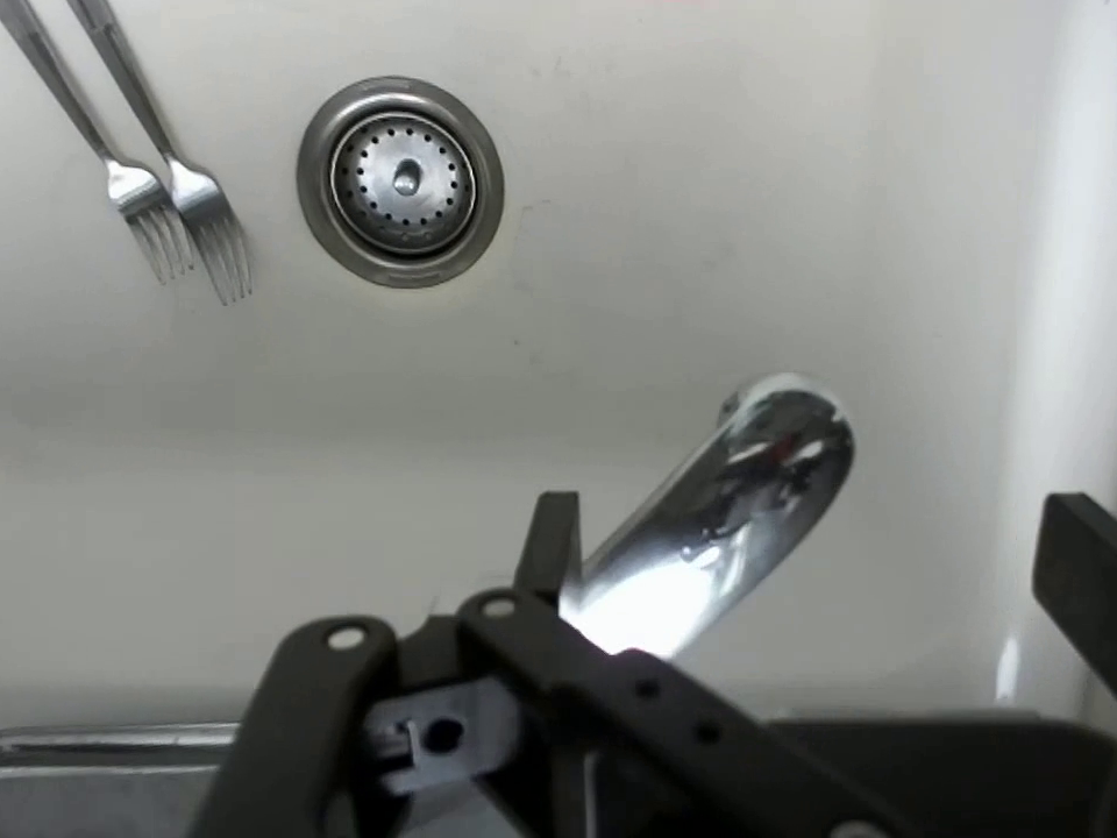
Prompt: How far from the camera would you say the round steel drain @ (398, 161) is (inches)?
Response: Approximately 18.9 in.

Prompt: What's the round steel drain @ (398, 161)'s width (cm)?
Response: Approximately 11.3 cm.

